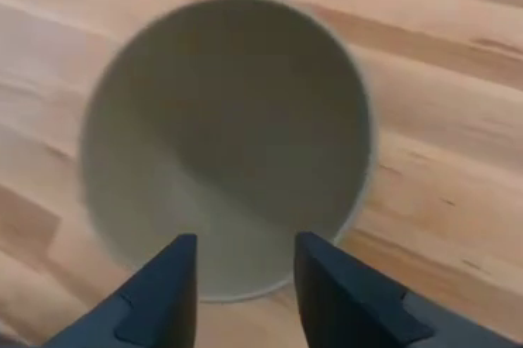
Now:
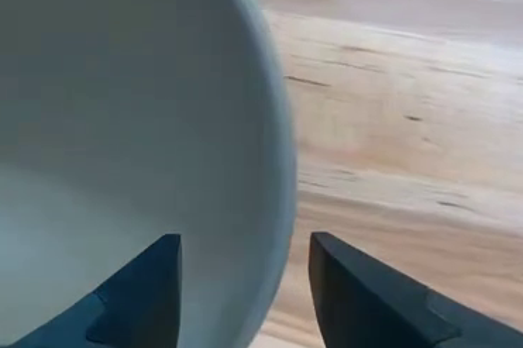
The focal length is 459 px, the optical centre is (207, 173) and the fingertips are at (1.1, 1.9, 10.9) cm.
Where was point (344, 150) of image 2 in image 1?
[405, 214]
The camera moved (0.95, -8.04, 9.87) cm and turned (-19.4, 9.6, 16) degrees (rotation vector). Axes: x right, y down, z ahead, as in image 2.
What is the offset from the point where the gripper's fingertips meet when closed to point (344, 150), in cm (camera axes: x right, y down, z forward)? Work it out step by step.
Same point in image 1: (405, 214)
Lens distortion: small
Without the rotation = (405, 214) rotated by (19.4, -9.6, -16) degrees = (308, 14)
Shift in y = 14 − 150 = -136 px
Pixels from centre = 14 − 173 = -159 px
Depth = (focal length × move down − pixels from centre × move ahead) ÷ shift = (459 × (-8.04) − (-159) × 9.87) ÷ (-136) = (-3690.36 − (-1569.33)) ÷ (-136) = -2121.03 ÷ (-136) = 15.6 cm
Right of the camera = (x − centre x) × depth ÷ focal length = (344 − 207) × 15.6 ÷ 459 = 4.7 cm
Down from the camera = (y − centre y) × depth ÷ focal length = (150 − 173) × 15.6 ÷ 459 = -0.8 cm
From the fingertips = (right, down, depth) − fingertips = (4.7, -0.8, 15.6) − (1.1, 1.9, 10.9) = (3.6, -2.7, 4.7) cm
Is that point where the fingertips would close? no
